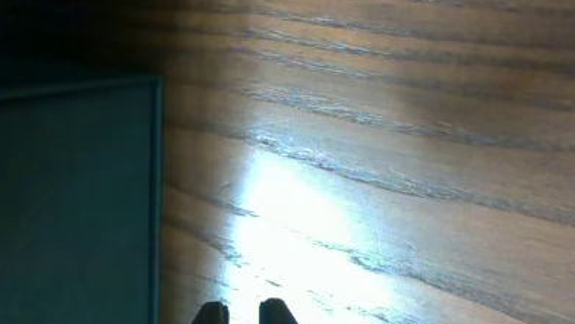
- Please report the distance between the lens and the spot at pixel (305, 282). (in centimetres)
- about 15.3 centimetres
- What's the length of the vector from the spot at pixel (509, 157) to the spot at pixel (100, 74)? (in centimetres)
- about 11.4 centimetres
- Please identify which of the spot at pixel (73, 125) and the spot at pixel (226, 280) is nearest the camera.
- the spot at pixel (73, 125)
- Am I right that the spot at pixel (334, 289) is closer to the camera than the spot at pixel (509, 157), or not?
- nope
- how far away is the spot at pixel (495, 264) from the camera in this shot
(in centimetres)
- about 13.1 centimetres
- How far does the spot at pixel (100, 74) lie from the point of view of this shot? (in centimetres)
- about 13.7 centimetres
